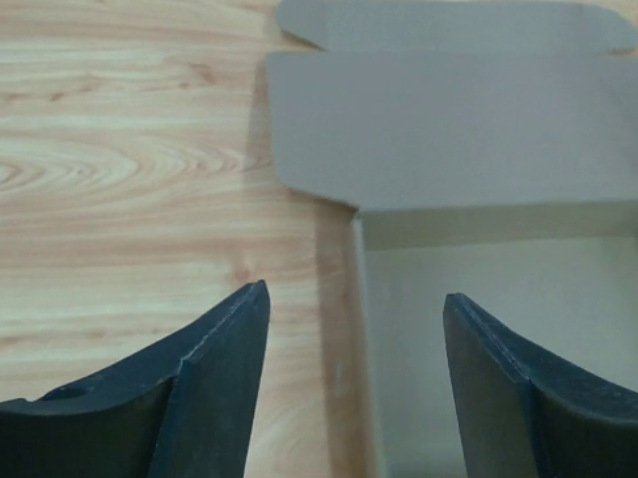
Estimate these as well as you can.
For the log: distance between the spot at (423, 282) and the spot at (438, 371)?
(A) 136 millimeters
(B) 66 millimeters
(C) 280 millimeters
B
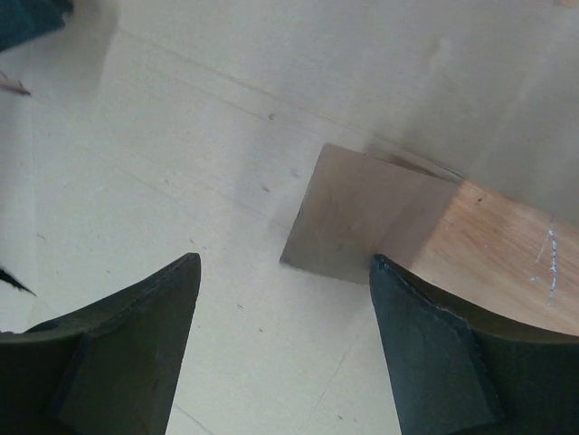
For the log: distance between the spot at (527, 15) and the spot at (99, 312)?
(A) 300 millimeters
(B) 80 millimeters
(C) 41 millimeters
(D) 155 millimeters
D
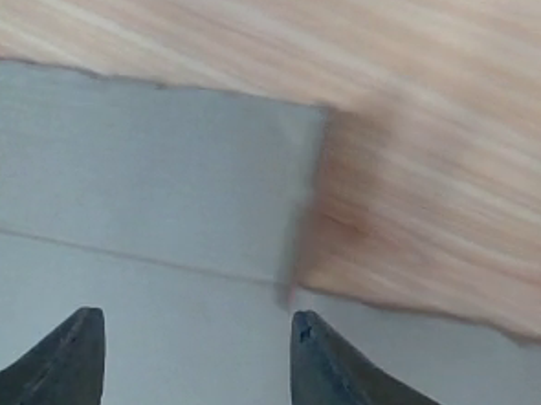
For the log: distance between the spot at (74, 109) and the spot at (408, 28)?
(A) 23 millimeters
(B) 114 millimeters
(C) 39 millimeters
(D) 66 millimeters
B
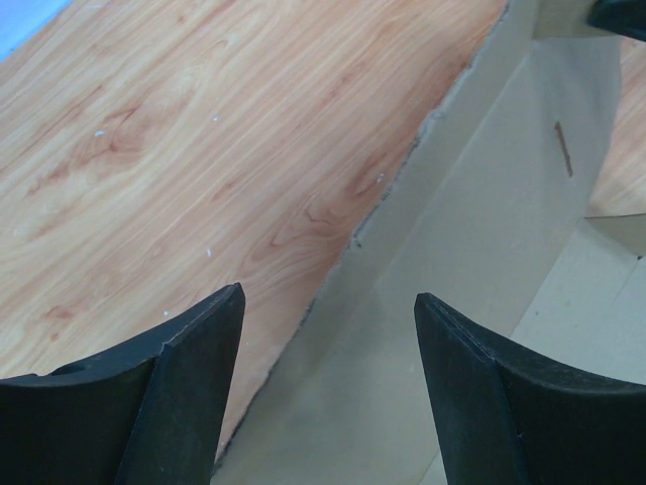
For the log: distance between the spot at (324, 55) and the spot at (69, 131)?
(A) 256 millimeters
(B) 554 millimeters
A
